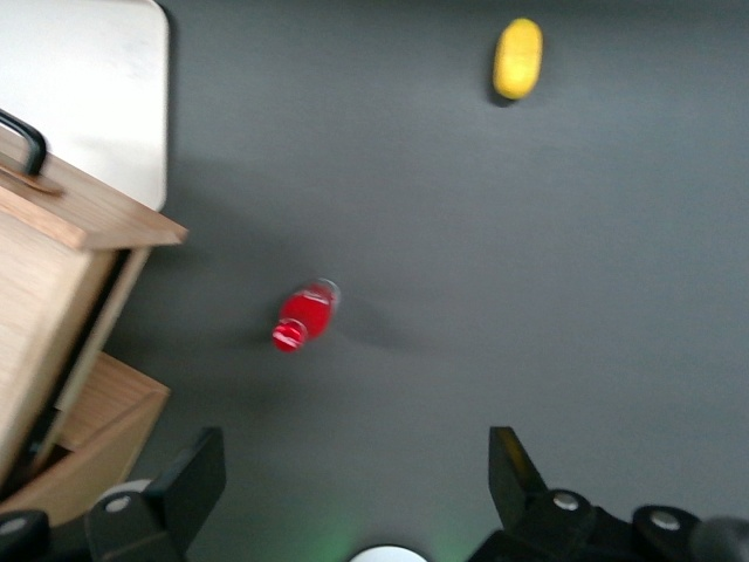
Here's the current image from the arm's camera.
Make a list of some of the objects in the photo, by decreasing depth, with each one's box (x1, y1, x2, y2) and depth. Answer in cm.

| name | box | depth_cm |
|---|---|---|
| white board | [0, 0, 169, 210] | 56.4 |
| red bottle | [273, 279, 341, 352] | 48.3 |

